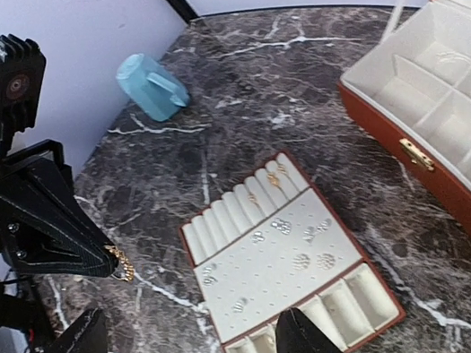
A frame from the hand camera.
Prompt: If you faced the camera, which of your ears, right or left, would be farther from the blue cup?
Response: Left

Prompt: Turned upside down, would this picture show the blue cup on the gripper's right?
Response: Yes

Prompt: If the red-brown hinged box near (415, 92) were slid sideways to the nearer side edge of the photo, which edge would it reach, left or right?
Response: Right

